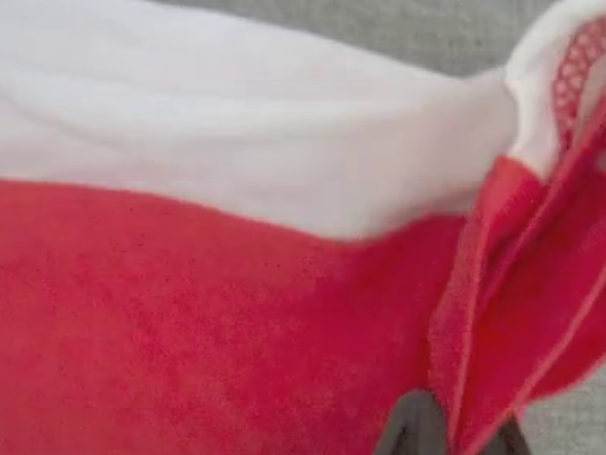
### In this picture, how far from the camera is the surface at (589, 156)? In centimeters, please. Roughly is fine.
10cm

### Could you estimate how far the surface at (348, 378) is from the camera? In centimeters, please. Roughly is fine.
12cm

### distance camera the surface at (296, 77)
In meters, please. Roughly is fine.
0.12m

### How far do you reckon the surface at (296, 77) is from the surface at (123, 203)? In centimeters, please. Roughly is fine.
3cm

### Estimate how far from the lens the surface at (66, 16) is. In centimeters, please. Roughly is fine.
12cm

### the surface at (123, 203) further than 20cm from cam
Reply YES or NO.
NO

